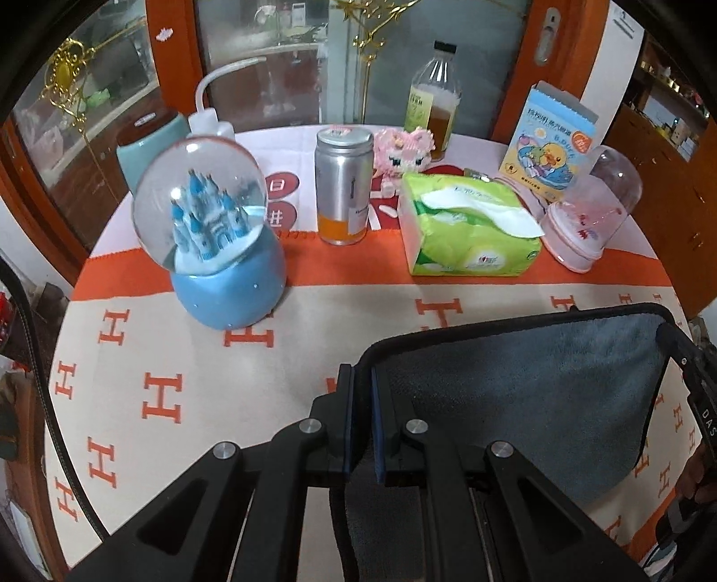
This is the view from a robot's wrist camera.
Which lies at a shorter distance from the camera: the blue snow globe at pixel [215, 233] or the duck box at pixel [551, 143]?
I'd say the blue snow globe.
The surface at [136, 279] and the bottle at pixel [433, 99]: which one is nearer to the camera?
The surface at [136, 279].
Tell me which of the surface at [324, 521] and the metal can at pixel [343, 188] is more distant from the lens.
It's the metal can at pixel [343, 188].
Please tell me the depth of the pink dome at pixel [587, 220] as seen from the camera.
Around 0.247 meters.
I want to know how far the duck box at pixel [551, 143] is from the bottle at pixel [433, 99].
They're about 0.206 meters apart.
